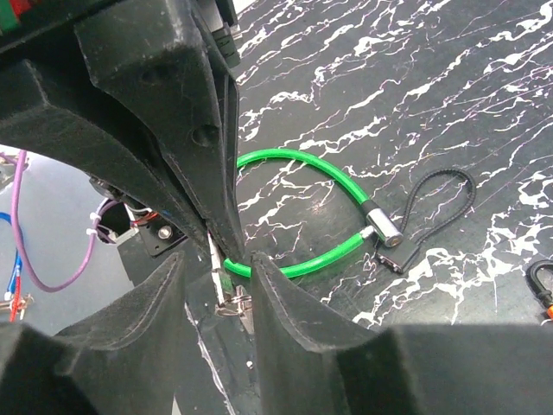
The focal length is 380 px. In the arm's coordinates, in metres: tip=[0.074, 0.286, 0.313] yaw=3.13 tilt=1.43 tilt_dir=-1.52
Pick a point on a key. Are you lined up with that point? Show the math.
Key: pixel (214, 259)
Going straight down, the gripper lands at: (202, 255)
Gap right in the picture ≈ 0.000 m
Gap up in the picture ≈ 0.003 m
Picture right, in the arm's axes = (cos(yaw), sin(yaw)) = (cos(3.13), sin(3.13)) = (-1.000, 0.012)
Picture up, in the arm's axes = (-sin(yaw), cos(yaw)) = (-0.012, -1.000)
Move = gap right × picture right + gap up × picture up = 0.000 × (-1.000, 0.012) + 0.003 × (-0.012, -1.000) = (0.000, -0.003) m
New position = tip + move = (0.074, 0.286) + (0.000, -0.003) = (0.074, 0.283) m
Length of the move = √(0.000² + (-0.003)²) = 0.003 m
Lined up (within 0.02 m)? 0.003 < 0.02, so yes
